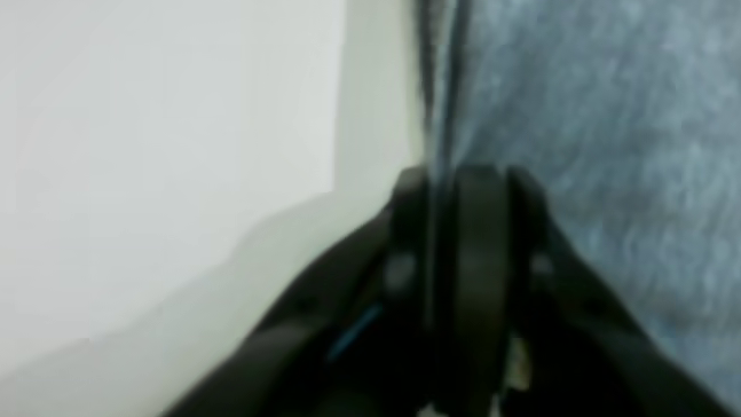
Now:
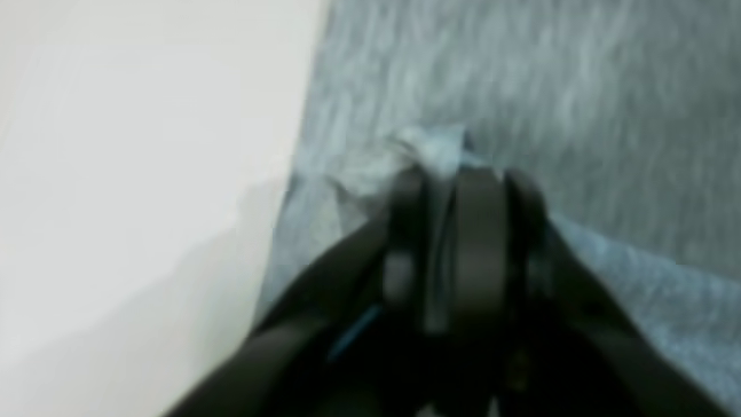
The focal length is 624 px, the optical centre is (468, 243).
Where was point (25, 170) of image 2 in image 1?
out of view
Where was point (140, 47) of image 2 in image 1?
out of view
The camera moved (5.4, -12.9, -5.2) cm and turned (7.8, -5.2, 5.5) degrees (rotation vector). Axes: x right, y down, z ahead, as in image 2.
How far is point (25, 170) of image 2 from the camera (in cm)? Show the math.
Match in image 1: out of view, so can't triangulate
Depth ≈ 14.7 cm
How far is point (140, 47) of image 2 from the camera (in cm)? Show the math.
Match in image 1: out of view, so can't triangulate
Depth ≈ 15.5 cm
